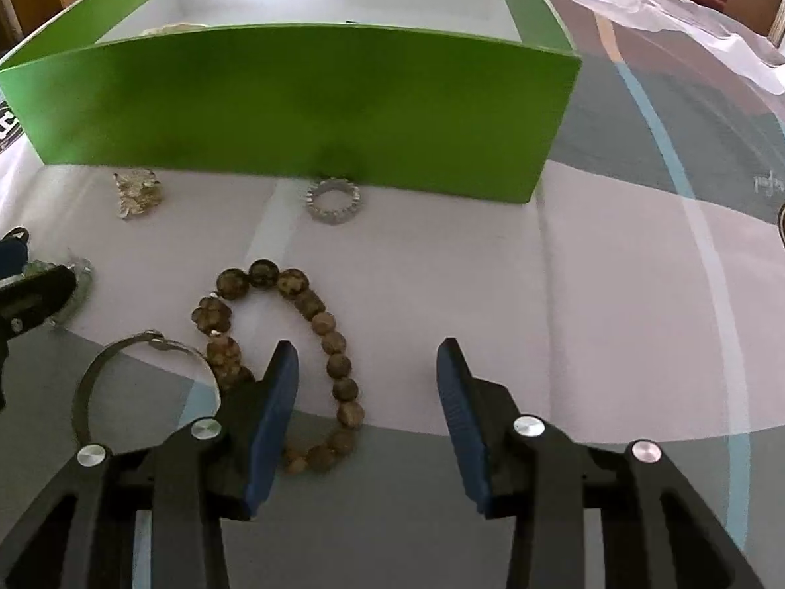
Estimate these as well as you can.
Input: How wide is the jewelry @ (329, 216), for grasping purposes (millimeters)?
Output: About 24 mm, judging by the image.
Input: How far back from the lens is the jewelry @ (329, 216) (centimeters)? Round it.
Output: The camera is 16 cm from the jewelry @ (329, 216).
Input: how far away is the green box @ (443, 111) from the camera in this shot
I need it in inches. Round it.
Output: Around 5 in.
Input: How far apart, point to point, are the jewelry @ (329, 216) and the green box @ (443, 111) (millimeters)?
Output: Just about 61 mm.
